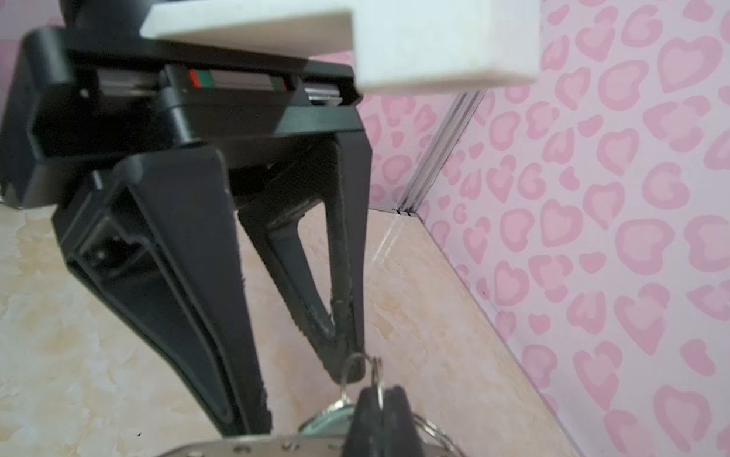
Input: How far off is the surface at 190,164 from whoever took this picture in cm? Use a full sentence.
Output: Relative to the camera, the surface at 190,164 sits at a depth of 9.2 cm.
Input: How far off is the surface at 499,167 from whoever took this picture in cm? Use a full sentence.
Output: Relative to the camera, the surface at 499,167 sits at a depth of 72.2 cm.
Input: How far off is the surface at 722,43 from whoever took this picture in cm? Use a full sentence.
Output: Relative to the camera, the surface at 722,43 sits at a depth of 45.9 cm.
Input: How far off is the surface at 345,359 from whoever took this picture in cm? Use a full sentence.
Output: Relative to the camera, the surface at 345,359 sits at a depth of 14.3 cm.
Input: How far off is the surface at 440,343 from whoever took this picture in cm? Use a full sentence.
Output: Relative to the camera, the surface at 440,343 sits at a depth of 57.5 cm.
